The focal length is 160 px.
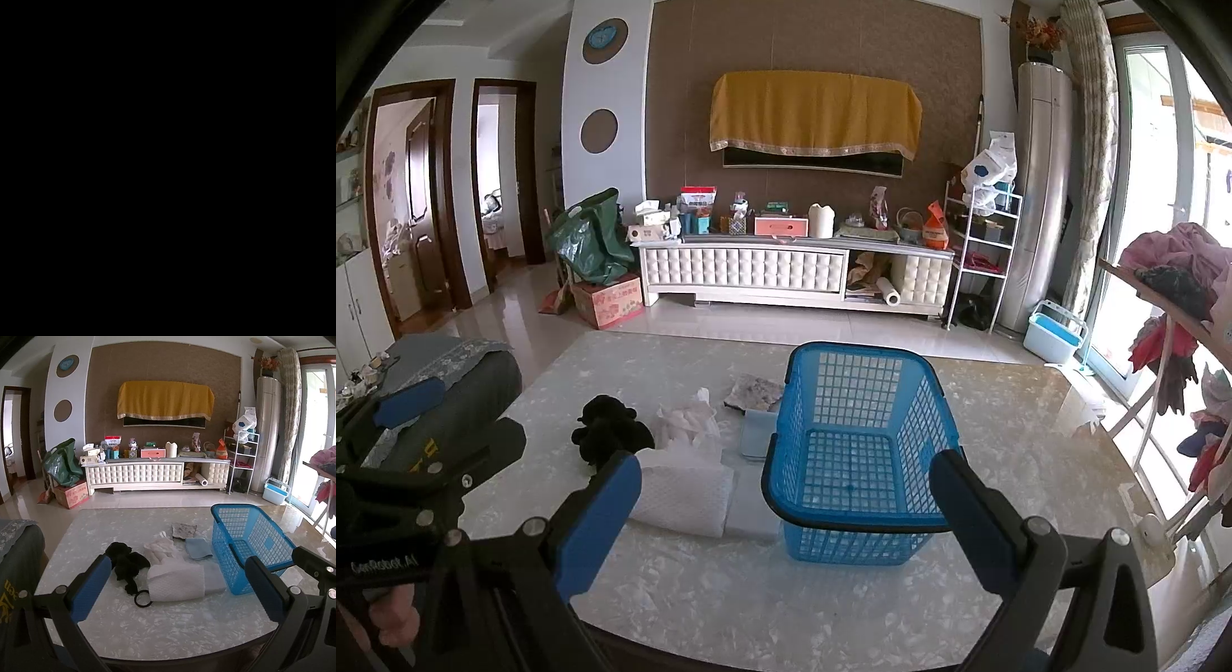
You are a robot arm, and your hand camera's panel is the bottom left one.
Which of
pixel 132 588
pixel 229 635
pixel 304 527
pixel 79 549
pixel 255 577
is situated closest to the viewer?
pixel 255 577

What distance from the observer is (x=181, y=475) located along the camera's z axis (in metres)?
1.755

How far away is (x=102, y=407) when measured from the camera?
154.6 cm

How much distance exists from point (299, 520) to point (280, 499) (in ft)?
3.909

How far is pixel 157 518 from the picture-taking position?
60.7cm

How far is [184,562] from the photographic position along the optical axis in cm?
37.1

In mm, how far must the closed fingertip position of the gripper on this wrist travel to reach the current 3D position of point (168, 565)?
239

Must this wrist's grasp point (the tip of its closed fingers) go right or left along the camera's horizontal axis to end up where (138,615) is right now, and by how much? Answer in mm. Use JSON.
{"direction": "left", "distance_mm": 72}

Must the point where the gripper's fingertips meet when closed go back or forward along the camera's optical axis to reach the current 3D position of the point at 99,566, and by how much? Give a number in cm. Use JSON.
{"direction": "back", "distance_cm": 4.2}

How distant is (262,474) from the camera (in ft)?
5.808

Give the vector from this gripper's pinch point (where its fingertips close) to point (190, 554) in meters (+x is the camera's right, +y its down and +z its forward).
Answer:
(0.057, 0.107, 0.306)

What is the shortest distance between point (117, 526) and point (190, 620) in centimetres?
40.3

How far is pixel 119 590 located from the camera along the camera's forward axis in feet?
1.061

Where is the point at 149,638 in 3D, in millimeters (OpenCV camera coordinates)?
(-40, 261, 223)

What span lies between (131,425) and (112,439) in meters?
0.317

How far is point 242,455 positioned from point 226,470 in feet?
0.910

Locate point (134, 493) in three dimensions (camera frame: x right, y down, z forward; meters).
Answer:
(-0.375, -0.122, 1.758)

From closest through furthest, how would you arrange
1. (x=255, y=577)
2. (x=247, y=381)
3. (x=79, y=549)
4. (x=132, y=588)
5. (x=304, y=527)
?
1. (x=255, y=577)
2. (x=132, y=588)
3. (x=79, y=549)
4. (x=304, y=527)
5. (x=247, y=381)

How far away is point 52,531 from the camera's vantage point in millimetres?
1099

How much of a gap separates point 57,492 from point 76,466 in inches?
13.70

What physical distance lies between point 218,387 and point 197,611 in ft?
7.223

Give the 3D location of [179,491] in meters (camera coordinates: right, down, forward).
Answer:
(0.134, -0.144, 1.849)

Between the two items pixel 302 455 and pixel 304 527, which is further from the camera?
pixel 302 455

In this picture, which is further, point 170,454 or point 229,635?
point 170,454

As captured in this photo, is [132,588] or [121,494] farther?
[121,494]

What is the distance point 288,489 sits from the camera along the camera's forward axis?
5.469ft

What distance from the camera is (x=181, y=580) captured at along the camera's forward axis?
0.309m
